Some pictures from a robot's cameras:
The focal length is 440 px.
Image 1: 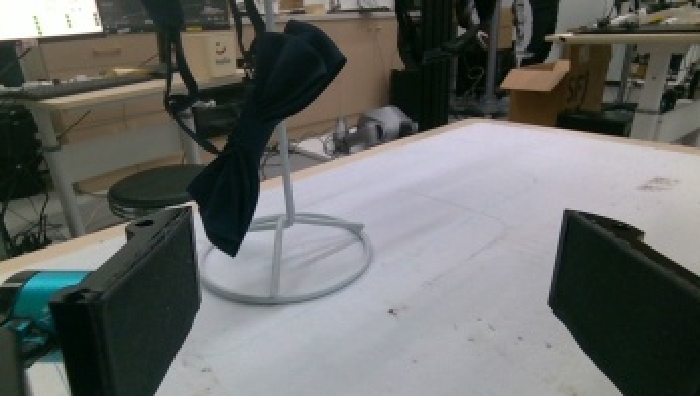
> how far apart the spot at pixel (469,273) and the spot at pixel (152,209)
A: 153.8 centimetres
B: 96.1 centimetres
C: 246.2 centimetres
B: 96.1 centimetres
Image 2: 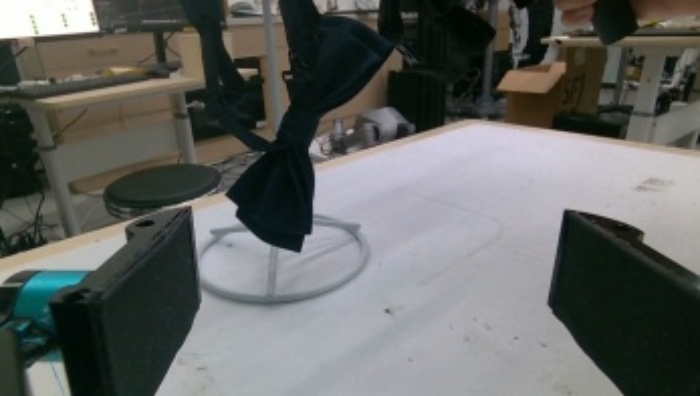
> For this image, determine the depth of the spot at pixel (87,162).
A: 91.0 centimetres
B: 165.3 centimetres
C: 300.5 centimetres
B: 165.3 centimetres
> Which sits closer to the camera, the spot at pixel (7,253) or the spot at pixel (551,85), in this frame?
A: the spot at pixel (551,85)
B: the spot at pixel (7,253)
B: the spot at pixel (7,253)
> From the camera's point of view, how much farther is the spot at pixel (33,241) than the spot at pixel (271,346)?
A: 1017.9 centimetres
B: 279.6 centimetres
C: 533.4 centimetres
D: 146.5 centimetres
D: 146.5 centimetres
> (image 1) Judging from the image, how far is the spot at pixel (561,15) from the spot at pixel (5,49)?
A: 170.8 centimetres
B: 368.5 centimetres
B: 368.5 centimetres
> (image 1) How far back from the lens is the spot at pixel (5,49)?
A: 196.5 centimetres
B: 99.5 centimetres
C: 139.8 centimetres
C: 139.8 centimetres
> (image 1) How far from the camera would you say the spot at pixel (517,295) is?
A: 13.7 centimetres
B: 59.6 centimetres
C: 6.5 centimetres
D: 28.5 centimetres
D: 28.5 centimetres
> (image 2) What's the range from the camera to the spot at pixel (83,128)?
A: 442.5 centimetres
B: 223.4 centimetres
B: 223.4 centimetres
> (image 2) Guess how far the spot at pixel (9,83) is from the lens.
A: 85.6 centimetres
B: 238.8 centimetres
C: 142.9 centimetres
C: 142.9 centimetres
